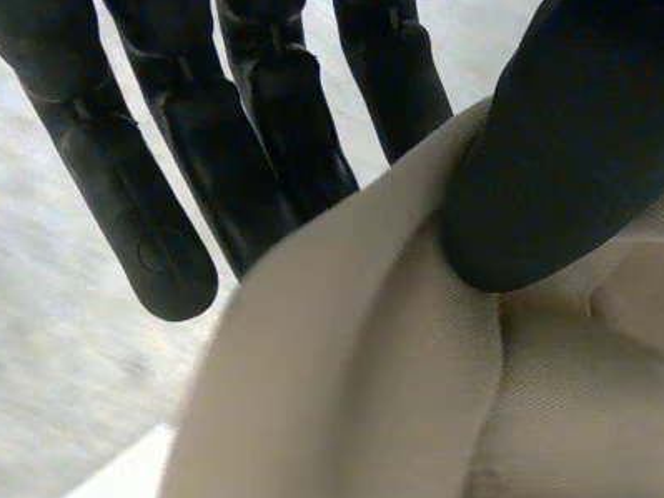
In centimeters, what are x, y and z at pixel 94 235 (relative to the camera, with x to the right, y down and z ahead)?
(-25.1, -1.3, 70.0)

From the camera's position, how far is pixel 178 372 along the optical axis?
0.73m

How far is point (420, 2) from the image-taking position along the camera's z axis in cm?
107.1

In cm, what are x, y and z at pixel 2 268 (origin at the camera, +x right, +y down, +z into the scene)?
(-31.9, 2.0, 64.2)

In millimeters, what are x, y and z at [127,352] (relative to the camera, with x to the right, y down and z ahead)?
(-218, 111, 698)

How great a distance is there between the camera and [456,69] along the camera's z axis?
1.10 metres

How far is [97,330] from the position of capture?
2.247ft

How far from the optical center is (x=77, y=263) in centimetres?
68.5

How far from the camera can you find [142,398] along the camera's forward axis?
69.8cm

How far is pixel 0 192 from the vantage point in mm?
654

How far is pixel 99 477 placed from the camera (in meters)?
0.65

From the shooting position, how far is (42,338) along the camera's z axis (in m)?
0.65
